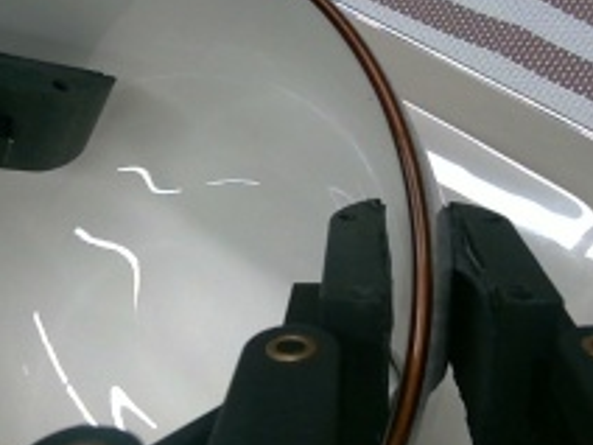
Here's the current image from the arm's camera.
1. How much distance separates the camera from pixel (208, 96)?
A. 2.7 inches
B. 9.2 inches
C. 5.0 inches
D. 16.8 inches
C
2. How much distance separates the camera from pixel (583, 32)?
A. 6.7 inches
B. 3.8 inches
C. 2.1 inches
A
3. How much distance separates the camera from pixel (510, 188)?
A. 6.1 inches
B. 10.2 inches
A
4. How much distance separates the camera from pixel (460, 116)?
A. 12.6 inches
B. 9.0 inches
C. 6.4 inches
C
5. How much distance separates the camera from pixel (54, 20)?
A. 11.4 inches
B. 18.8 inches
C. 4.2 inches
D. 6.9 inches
C
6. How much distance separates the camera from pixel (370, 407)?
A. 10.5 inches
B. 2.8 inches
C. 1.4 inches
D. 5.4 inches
B
